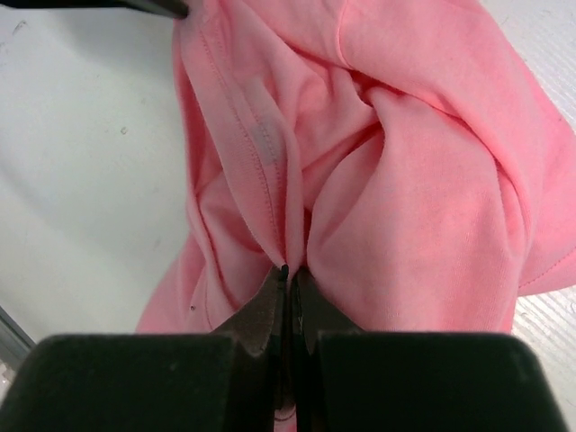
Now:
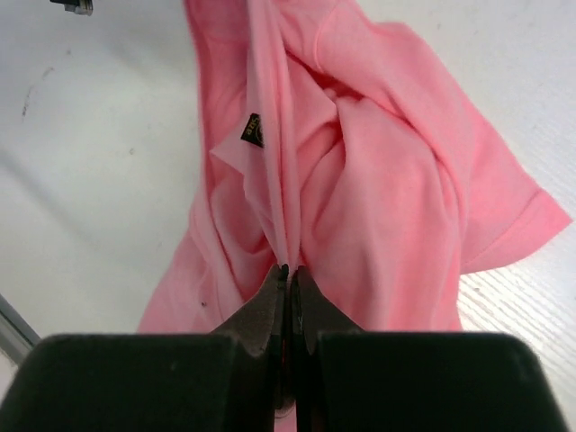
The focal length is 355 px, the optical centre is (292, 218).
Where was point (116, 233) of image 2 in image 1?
[108, 226]
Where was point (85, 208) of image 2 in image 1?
[73, 195]
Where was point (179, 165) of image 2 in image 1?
[180, 150]
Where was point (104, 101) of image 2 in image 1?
[91, 67]
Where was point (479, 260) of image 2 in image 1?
[533, 285]
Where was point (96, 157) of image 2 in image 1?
[83, 136]
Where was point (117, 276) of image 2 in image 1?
[110, 274]
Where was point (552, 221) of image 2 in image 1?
out of view
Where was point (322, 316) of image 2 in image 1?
on the gripper
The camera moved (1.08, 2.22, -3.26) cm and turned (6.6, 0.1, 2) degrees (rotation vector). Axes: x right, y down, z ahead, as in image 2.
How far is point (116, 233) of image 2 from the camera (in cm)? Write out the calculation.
Match in image 1: (108, 226)
Lens distortion: small
With the camera's turn undone = (108, 226) rotated by (-6.6, -0.1, -2) degrees = (106, 274)
Disparity in y = 274 - 233 = 41 px
Pixels from centre = 274 - 218 = 56 px
Depth = (focal length * move down - pixels from centre * move ahead) / disparity = (355 * 2.22 - 56 * (-3.26)) / 41 = (788.1 - (-182.56)) / 41 = 970.66 / 41 = 23.7 cm
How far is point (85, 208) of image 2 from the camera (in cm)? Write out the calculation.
Match in image 1: (73, 195)
Lens distortion: small
With the camera's turn undone = (73, 195) rotated by (-6.6, -0.1, -2) degrees = (72, 244)
Disparity in y = 244 - 208 = 36 px
Pixels from centre = 244 - 218 = 26 px
Depth = (focal length * move down - pixels from centre * move ahead) / disparity = (355 * 2.22 - 26 * (-3.26)) / 36 = (788.1 - (-84.76)) / 36 = 872.86 / 36 = 24.2 cm
